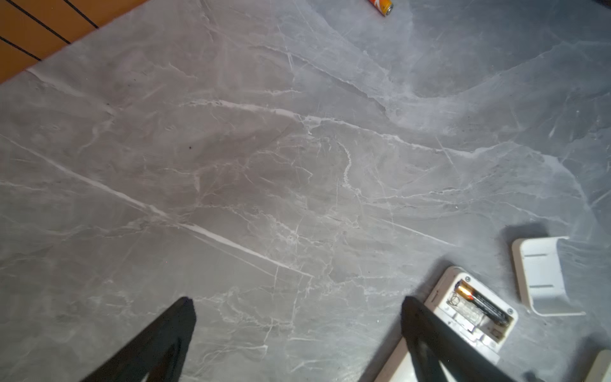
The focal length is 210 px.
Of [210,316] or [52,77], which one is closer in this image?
[210,316]

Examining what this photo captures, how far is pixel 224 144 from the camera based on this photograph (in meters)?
0.211

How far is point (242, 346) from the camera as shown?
19.0cm

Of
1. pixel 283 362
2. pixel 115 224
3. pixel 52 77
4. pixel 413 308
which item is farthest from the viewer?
pixel 52 77

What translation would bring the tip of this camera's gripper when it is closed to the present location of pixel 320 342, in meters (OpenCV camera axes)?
(0.020, 0.074, 0.091)

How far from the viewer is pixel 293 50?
21.6cm

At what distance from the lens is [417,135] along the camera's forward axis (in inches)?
7.77

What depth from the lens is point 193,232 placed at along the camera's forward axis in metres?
0.204

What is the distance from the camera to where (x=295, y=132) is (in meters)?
0.207

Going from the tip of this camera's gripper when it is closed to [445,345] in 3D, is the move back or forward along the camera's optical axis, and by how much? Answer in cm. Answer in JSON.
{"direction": "back", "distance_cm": 2.3}

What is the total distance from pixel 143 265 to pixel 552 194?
372 millimetres

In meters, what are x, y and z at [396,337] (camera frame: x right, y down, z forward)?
(0.084, 0.119, 0.181)

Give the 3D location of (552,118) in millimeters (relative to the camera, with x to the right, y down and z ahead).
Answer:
(226, -57, 190)

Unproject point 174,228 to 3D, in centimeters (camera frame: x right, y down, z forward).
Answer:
(-11.9, 3.7, 20.6)

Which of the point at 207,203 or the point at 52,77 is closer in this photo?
the point at 207,203

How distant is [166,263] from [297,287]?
0.125 meters

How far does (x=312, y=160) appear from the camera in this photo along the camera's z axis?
0.203 m

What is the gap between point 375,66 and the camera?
0.681 feet

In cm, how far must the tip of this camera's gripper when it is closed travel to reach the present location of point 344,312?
11.3

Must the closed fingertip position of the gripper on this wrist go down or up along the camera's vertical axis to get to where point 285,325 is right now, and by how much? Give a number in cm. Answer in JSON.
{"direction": "down", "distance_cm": 6.3}

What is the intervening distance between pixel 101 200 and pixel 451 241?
335mm

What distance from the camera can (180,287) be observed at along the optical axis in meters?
0.200

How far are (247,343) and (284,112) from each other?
201mm

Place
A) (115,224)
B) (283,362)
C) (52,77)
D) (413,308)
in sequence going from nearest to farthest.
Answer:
(413,308) < (283,362) < (115,224) < (52,77)

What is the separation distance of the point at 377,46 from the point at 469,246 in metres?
0.192

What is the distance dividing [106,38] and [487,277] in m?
0.438
